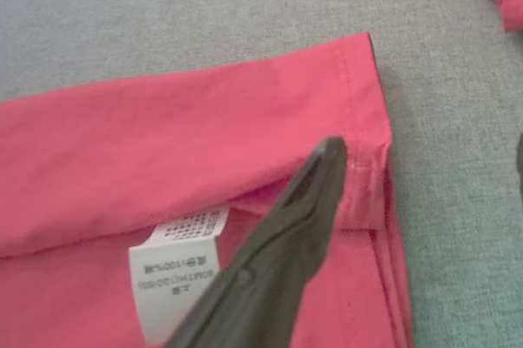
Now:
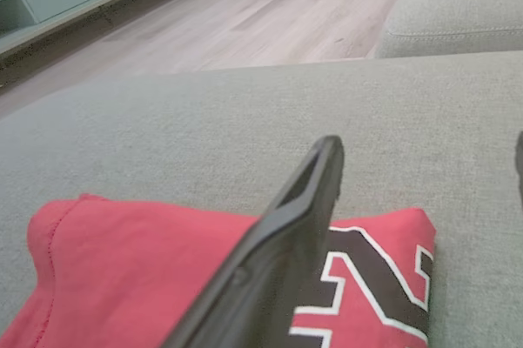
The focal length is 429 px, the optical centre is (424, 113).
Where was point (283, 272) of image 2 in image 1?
on the gripper
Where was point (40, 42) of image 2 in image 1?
out of view
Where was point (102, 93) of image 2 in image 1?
out of view
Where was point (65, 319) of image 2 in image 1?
out of view
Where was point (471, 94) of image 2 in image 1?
out of view
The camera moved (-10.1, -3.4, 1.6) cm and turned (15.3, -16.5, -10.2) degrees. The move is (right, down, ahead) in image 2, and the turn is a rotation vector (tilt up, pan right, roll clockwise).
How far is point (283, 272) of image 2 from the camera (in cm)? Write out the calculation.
Match in image 1: it moves with the camera, so can't triangulate
Estimated depth ≈ 7.2 cm
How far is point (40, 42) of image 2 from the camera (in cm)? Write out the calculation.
Match in image 1: out of view, so can't triangulate
Estimated depth ≈ 208.0 cm
